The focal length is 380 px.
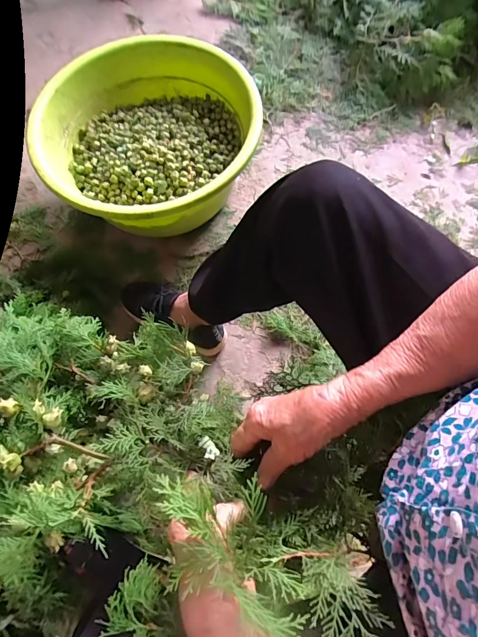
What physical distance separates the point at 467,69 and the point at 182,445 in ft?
3.769

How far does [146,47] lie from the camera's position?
801 mm

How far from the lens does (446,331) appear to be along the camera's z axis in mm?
293

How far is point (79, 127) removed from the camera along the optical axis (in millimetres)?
832

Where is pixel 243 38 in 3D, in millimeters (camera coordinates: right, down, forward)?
(12, -786, 1056)

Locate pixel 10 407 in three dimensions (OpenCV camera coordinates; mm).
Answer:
(-229, 90, 379)

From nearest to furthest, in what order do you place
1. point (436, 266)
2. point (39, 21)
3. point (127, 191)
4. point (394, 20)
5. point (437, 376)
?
point (437, 376) → point (436, 266) → point (127, 191) → point (394, 20) → point (39, 21)

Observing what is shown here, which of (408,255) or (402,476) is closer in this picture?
(402,476)

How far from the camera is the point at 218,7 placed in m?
1.093

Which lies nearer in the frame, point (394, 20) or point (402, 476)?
point (402, 476)

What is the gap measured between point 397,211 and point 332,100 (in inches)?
29.03

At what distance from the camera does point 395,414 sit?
340mm

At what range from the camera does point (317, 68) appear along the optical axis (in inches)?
38.62

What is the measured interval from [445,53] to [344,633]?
115.2 cm

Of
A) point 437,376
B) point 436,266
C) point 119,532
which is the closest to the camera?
point 437,376

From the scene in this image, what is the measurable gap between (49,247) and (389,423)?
2.642 ft

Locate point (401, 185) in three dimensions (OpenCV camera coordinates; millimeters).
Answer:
(377, -309, 877)

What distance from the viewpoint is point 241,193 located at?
2.906ft

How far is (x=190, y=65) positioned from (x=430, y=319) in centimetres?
78.4

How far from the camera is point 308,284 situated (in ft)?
1.384

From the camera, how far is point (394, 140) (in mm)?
921

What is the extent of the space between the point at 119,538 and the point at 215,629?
41.4 cm

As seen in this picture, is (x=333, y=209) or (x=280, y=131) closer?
(x=333, y=209)
